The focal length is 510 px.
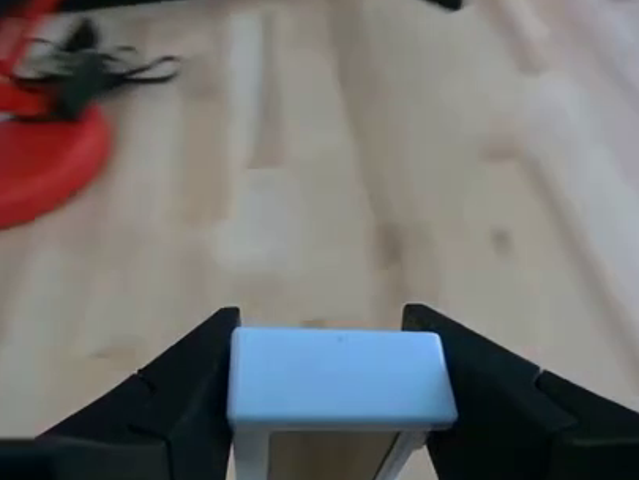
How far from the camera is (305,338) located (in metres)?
0.091

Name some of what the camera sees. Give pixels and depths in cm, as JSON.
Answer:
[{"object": "small white block", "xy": [333, 381], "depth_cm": 8.7}]

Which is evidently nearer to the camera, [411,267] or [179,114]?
[411,267]

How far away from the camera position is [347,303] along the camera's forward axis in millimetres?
300

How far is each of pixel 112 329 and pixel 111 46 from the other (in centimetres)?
32.3

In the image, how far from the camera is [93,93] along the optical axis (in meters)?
0.387

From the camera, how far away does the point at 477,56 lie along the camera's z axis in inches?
17.74

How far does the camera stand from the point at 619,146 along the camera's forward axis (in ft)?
1.225

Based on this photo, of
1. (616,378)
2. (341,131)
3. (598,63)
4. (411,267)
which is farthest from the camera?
(598,63)

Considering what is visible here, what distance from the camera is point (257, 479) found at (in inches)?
4.07

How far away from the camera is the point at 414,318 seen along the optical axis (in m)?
0.101

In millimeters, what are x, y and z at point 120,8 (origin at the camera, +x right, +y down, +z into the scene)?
(-213, -247, 540)

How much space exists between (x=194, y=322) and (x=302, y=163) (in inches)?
5.68

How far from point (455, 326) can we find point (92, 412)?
2.44 inches

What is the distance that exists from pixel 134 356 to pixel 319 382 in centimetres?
22.6

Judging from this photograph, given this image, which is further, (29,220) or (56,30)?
(56,30)

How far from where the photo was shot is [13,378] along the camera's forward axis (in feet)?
0.904

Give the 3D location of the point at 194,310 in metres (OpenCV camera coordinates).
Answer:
(-0.074, 0.041, 0.300)
